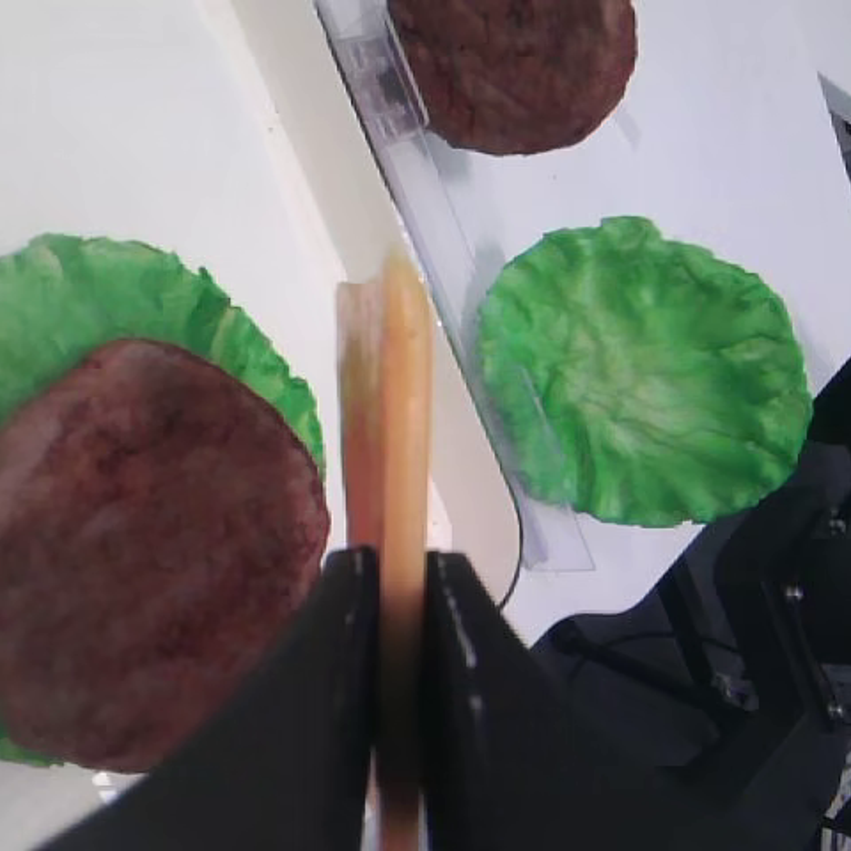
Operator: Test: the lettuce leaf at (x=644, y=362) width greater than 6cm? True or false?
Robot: True
